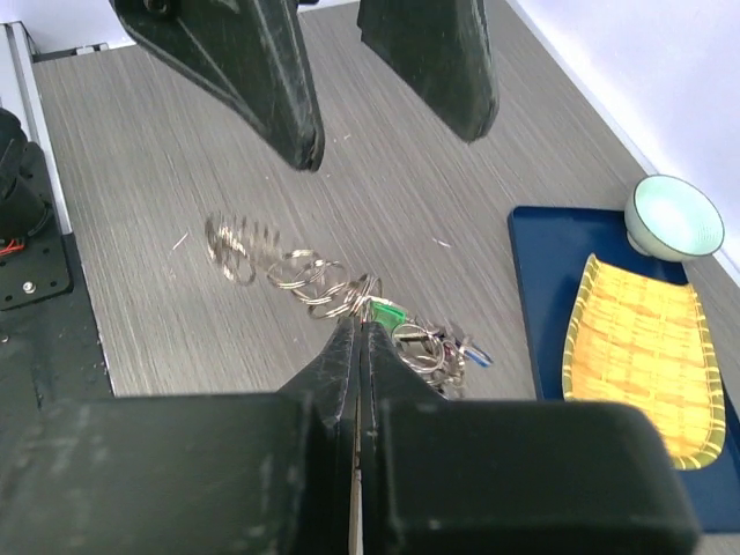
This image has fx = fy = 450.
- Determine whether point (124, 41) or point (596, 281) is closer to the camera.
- point (596, 281)
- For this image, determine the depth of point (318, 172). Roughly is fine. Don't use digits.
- twenty-two inches
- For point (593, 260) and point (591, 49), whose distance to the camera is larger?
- point (591, 49)
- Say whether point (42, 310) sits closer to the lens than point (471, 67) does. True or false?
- false
